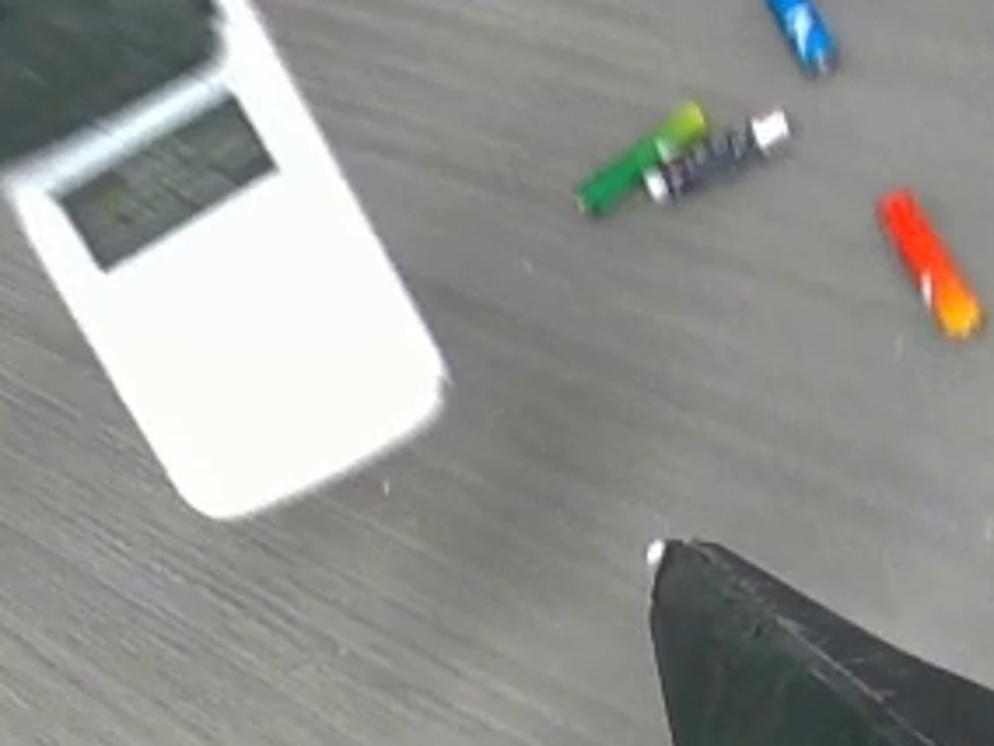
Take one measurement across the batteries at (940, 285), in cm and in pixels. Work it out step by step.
Real size ≈ 4.5 cm
Opposite edges: (887, 193), (972, 339)
Size in pixels = √((972 - 887)² + (339 - 193)²) = 169 px
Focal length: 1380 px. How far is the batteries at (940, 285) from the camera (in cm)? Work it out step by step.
Distance = focal length × real size / size in pixels = 1380 × 4.5 / 169 = 36.7 cm
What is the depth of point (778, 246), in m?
0.380
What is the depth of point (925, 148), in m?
0.373
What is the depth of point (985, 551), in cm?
33.3
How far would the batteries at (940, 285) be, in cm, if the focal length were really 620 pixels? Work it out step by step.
Distance = focal length × real size / size in pixels = 620 × 4.5 / 169 = 16.5 cm
